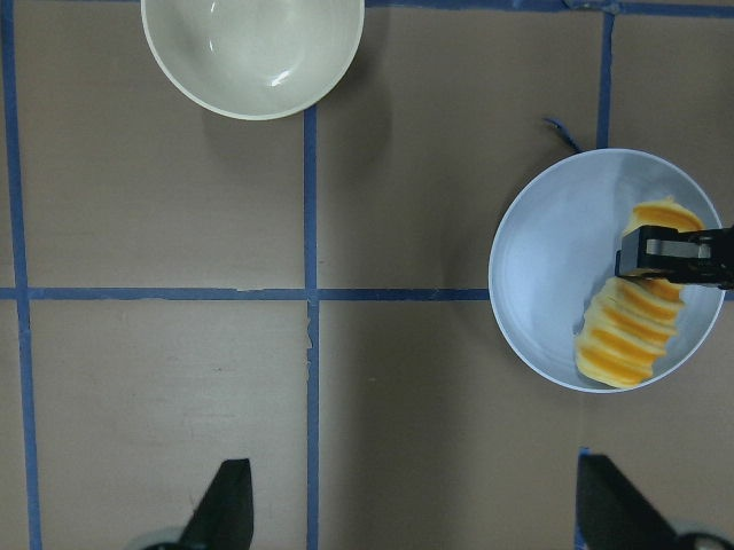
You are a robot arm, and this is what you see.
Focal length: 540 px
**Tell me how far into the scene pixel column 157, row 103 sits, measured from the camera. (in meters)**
The camera is 0.416 meters from pixel column 157, row 103.

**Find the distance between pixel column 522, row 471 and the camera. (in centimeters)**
It's 48.4 centimeters away.

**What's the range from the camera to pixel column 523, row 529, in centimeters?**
That's 49.1 centimeters.

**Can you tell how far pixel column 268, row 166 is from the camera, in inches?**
Depth: 16.8 inches.

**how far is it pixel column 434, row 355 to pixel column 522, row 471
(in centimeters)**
Looks like 13.9 centimeters.

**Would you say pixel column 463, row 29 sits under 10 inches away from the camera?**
no

